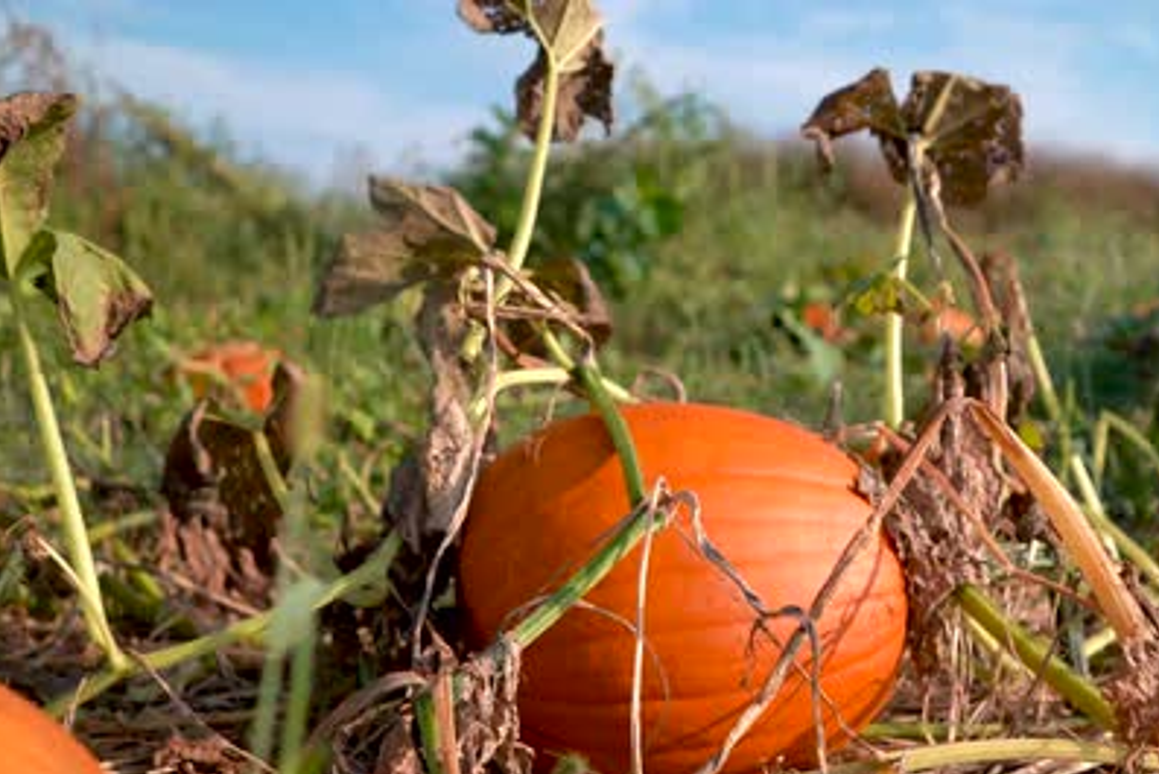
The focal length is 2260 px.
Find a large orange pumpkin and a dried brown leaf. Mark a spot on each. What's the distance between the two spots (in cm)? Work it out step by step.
Large orange pumpkin: at (687, 597), depth ≈ 145.9 cm
Dried brown leaf: at (445, 439), depth ≈ 147.6 cm
Difference in the image plane ≈ 18.8 cm
Depth difference = 147.6 − 145.9 = 1.7 cm
Total distance = √(difference in the image plane² + depth difference²) = √(18.8² + 1.7²) = 18.9 cm
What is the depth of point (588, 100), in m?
1.725
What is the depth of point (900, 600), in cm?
153.0
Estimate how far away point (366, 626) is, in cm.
166.1
